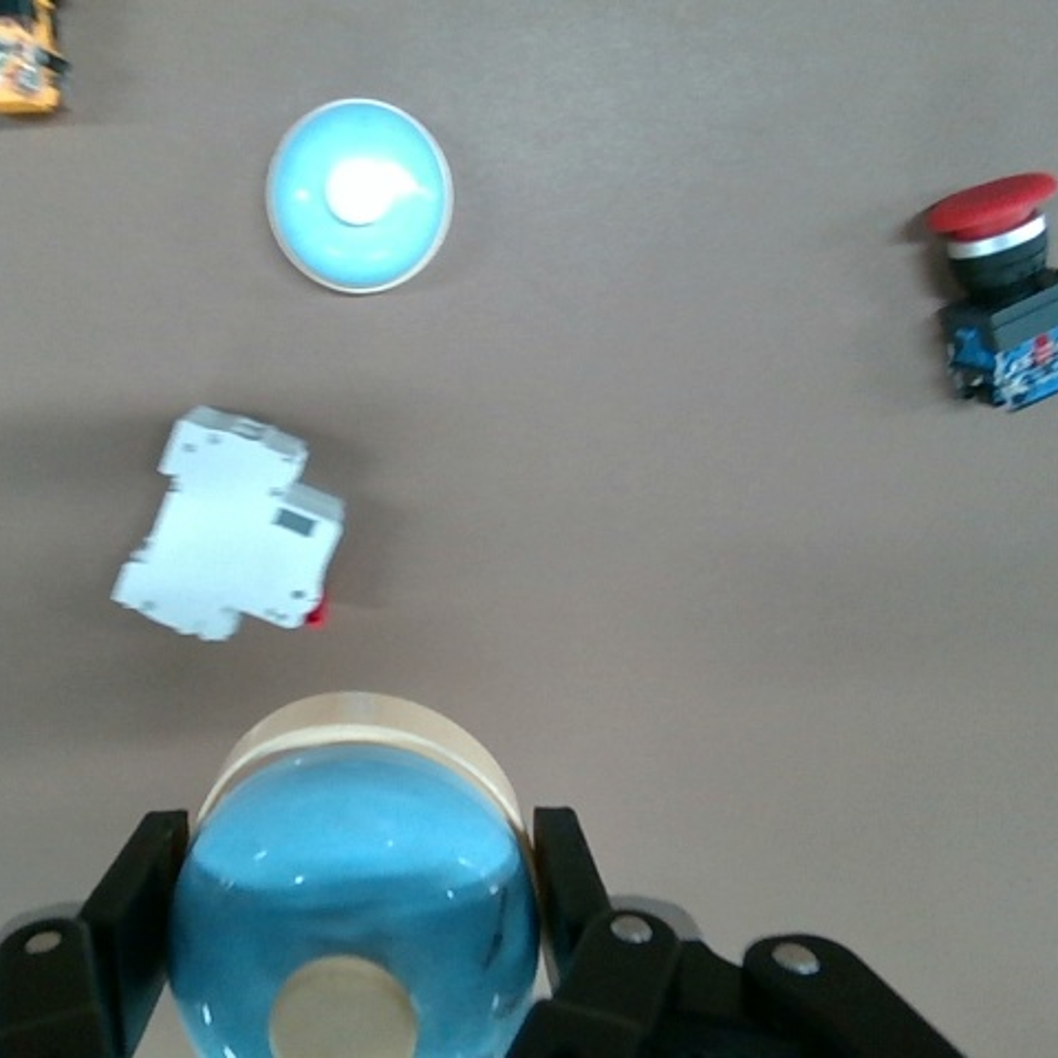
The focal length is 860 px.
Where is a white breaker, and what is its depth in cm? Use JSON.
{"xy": [230, 554], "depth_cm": 30.7}
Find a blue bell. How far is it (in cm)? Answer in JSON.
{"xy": [360, 893], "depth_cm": 11.7}
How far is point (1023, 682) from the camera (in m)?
0.379
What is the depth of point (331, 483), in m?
0.337
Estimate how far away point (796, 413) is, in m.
0.338
